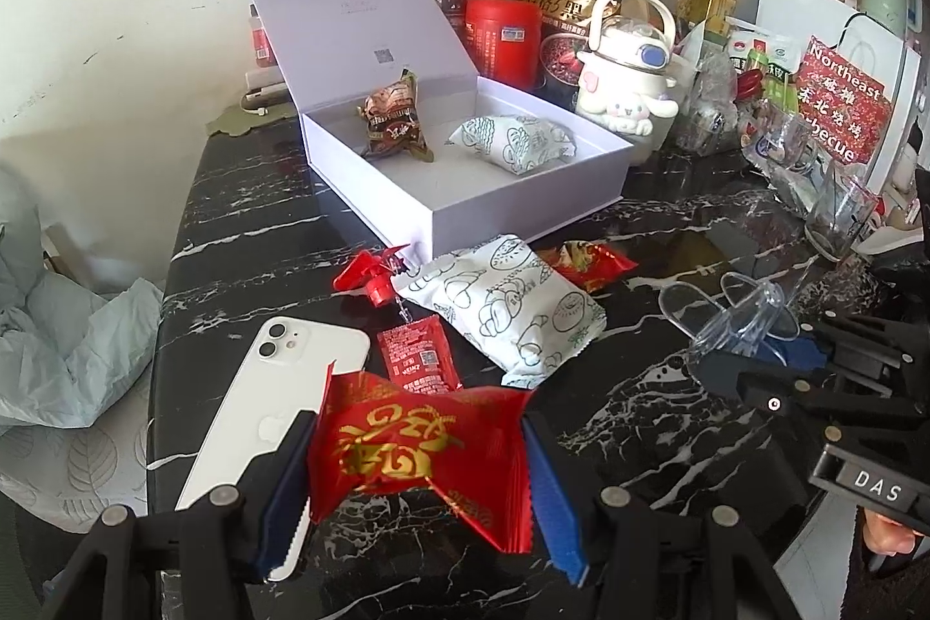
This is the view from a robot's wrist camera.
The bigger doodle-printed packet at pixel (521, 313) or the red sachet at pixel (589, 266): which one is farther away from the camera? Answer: That's the red sachet.
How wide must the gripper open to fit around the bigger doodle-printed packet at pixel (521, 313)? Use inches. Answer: That'd be about 2.3 in.
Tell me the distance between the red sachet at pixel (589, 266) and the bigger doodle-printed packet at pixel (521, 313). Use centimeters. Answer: Looks like 9.4 cm.
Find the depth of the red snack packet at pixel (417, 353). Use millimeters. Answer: About 217 mm.
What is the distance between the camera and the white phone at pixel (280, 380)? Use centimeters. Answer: Roughly 20.5 cm.
